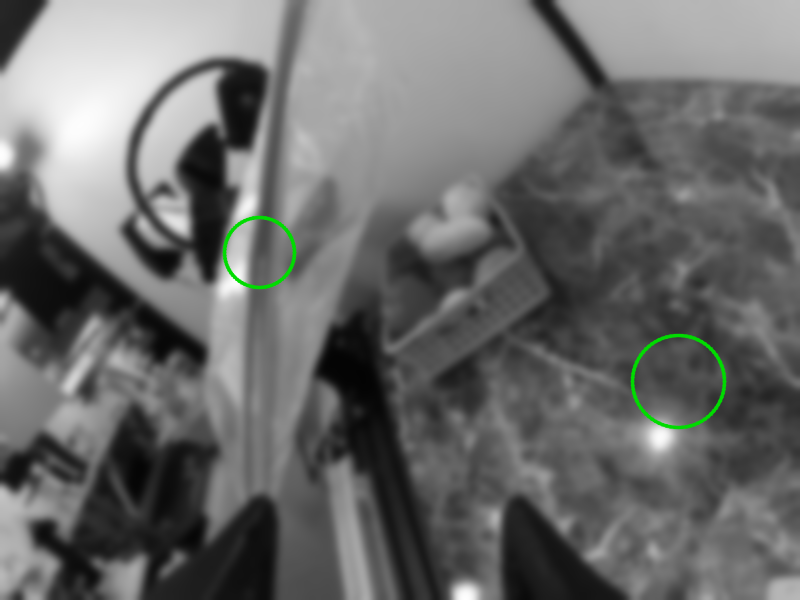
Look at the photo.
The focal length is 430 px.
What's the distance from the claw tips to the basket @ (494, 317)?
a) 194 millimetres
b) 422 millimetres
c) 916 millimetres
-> b
